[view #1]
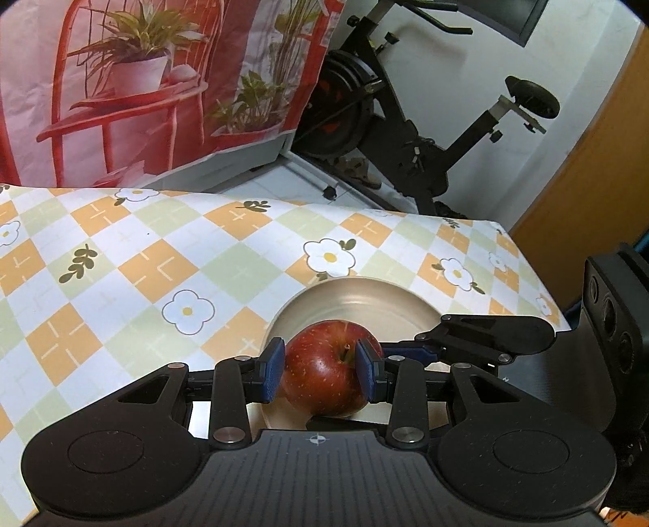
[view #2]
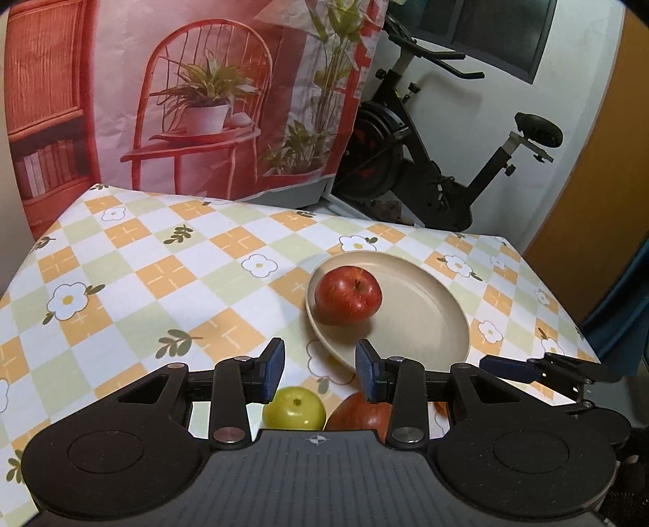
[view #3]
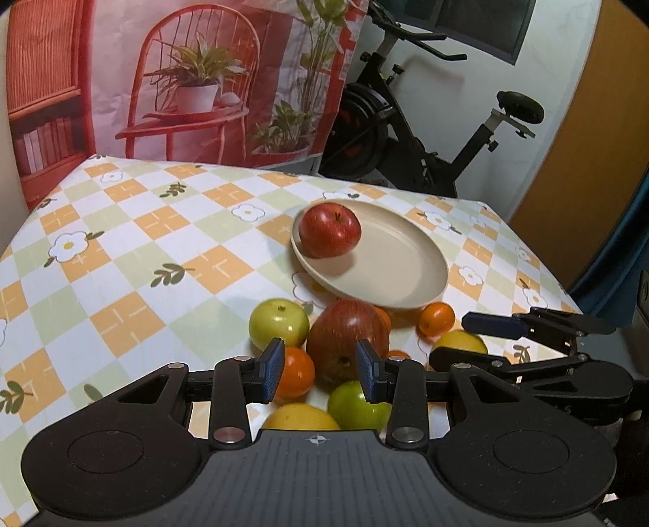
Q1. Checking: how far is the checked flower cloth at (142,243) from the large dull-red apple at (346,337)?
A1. 25.3 centimeters

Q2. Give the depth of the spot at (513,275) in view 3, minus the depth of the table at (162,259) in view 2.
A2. 10.5 centimeters

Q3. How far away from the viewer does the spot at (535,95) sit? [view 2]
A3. 93.3 centimeters

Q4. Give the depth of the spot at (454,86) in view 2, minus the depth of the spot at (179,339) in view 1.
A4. 95.8 centimeters

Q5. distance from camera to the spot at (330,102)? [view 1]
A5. 110.5 centimeters

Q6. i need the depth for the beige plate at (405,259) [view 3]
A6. 38.7 centimeters

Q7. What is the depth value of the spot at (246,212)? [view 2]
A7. 46.1 centimeters

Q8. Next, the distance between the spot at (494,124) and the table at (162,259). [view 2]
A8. 146.8 centimeters

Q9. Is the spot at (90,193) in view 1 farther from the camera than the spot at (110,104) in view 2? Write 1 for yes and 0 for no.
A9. 0

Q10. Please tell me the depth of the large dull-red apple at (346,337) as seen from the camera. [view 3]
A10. 20.7 centimeters

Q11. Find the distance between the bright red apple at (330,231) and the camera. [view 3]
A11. 31.1 centimeters

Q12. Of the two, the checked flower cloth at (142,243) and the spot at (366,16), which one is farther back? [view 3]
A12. the spot at (366,16)

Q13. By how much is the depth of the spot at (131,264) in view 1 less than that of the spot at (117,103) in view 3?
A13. 29.7 centimeters

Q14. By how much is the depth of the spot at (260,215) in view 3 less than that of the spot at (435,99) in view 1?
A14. 73.0 centimeters

